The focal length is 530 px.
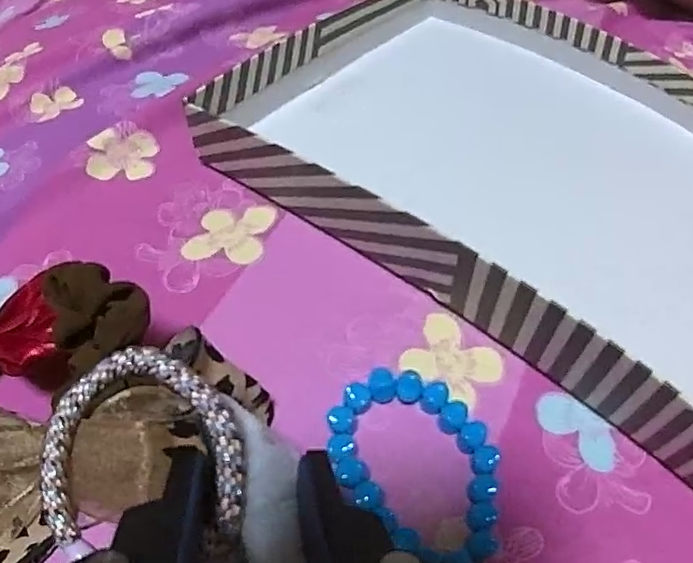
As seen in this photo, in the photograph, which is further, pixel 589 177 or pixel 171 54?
pixel 171 54

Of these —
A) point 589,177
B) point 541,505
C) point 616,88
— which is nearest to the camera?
point 541,505

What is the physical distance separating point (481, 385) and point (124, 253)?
160 mm

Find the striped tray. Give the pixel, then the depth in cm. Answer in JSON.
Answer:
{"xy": [354, 215], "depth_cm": 19.7}

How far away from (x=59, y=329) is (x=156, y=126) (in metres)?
0.153

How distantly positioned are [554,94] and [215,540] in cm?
30.0

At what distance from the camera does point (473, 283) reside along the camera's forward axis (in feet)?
0.572

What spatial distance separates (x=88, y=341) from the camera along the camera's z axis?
0.155 meters

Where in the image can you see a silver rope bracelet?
[62,438]

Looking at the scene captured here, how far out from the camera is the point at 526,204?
232 millimetres

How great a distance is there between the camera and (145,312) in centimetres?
15.4

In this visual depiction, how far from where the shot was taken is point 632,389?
0.147m

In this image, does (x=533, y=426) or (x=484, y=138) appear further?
(x=484, y=138)

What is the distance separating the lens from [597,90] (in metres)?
0.297

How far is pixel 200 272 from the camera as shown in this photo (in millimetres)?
211

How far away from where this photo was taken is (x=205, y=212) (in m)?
0.234

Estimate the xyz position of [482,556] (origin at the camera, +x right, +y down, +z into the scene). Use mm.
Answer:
(44, 80, 139)

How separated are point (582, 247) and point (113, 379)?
0.193 m

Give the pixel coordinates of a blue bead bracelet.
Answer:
(406, 404)

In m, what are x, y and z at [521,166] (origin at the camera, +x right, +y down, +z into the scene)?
(0.088, -0.057, 0.248)
